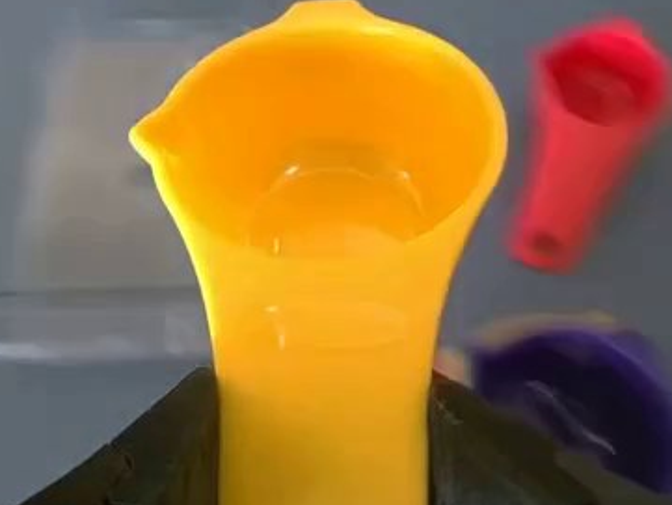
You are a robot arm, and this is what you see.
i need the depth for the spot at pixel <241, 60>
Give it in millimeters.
around 127 millimeters
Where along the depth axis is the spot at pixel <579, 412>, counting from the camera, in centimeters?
around 22.8 centimeters
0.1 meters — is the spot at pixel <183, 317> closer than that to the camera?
nope
